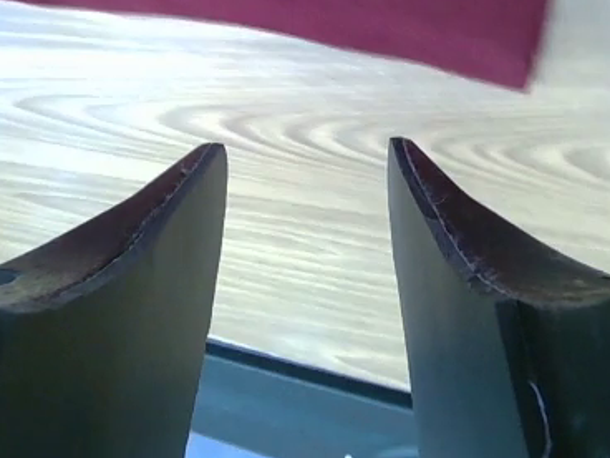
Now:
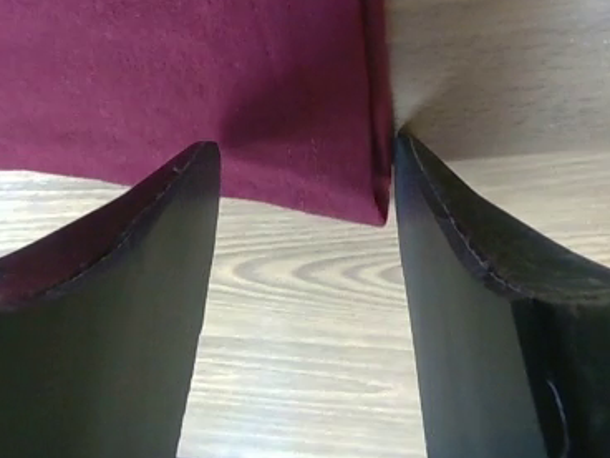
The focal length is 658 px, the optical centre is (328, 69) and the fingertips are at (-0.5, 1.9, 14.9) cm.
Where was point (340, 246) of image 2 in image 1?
[480, 121]
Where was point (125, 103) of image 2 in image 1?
out of view
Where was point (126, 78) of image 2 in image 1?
out of view
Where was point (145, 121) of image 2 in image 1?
out of view
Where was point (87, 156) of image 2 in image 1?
[299, 15]
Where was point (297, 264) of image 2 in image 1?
[438, 137]
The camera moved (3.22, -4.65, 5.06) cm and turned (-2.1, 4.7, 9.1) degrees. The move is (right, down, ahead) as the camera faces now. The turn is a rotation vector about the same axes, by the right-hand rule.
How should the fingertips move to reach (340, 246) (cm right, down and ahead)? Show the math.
Match in image 1: (480, 121)
Lens distortion: small
Without the rotation = (480, 121) rotated by (2.1, -4.7, -9.1) degrees = (428, 76)
Shift in y = 76 − 246 = -170 px
Pixels from centre = 76 − 69 = 7 px
Depth = (focal length × move down − pixels from centre × move ahead) ÷ shift = (658 × (-4.65) − 7 × 5.06) ÷ (-170) = (-3059.7 − 35.42) ÷ (-170) = -3095.12 ÷ (-170) = 18.2 cm
Right of the camera = (x − centre x) × depth ÷ focal length = (340 − 328) × 18.2 ÷ 658 = 0.3 cm
Down from the camera = (y − centre y) × depth ÷ focal length = (246 − 69) × 18.2 ÷ 658 = 4.9 cm
Offset = (right, down, depth) − fingertips = (0.3, 4.9, 18.2) − (-0.5, 1.9, 14.9) = (0.8, 3.0, 3.3) cm
Between the fingers? no
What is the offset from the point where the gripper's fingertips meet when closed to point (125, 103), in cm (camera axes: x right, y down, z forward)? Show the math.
Match in image 1: out of view, so can't triangulate
Estimated depth ≈ 15.6 cm
Right of the camera = (x − centre x) × depth ÷ focal length = (125 − 328) × 15.6 ÷ 658 = -4.8 cm
Down from the camera = (y − centre y) × depth ÷ focal length = (103 − 69) × 15.6 ÷ 658 = 0.8 cm
Offset = (right, down, depth) − fingertips = (-4.8, 0.8, 15.6) − (-0.5, 1.9, 14.9) = (-4.3, -1.1, 0.7) cm
Between the fingers? maybe
